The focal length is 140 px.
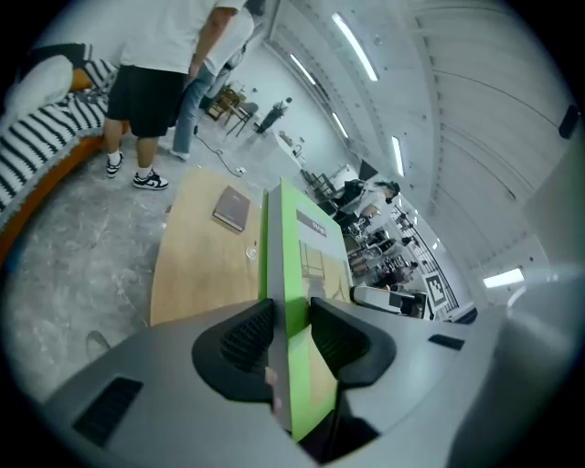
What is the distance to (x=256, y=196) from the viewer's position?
194.4 centimetres

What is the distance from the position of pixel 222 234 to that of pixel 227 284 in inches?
8.55

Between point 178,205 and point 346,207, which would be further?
point 346,207

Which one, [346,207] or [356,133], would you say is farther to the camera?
[356,133]

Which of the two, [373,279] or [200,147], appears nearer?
[200,147]

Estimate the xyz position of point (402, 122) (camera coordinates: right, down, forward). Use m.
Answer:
(2.310, -2.254, 1.940)

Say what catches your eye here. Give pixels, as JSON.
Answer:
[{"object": "green book", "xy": [297, 264]}]

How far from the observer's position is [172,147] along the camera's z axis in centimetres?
101.7

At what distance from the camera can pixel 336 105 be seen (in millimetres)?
3659

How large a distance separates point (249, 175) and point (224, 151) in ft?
1.94

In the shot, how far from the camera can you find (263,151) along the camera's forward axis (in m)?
2.91

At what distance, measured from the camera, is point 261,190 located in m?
2.18

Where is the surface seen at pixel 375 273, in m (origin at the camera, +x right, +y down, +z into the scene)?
(2.637, 1.314, 3.847)

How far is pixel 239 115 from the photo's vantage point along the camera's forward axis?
2254 mm

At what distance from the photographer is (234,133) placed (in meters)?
2.65

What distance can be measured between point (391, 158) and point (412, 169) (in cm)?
96.2

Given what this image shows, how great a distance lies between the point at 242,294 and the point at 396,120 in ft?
12.92

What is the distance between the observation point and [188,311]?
316 millimetres
